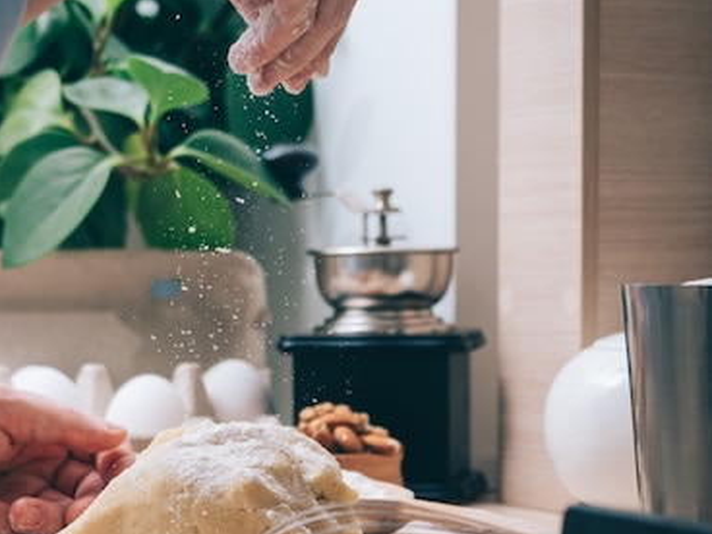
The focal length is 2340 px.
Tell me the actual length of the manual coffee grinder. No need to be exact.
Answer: In the real world, the longest dimension of the manual coffee grinder is about 0.2 m.
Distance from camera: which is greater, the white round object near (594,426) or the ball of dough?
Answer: Checking the white round object near (594,426) against the ball of dough, the farther from the camera turns out to be the white round object.
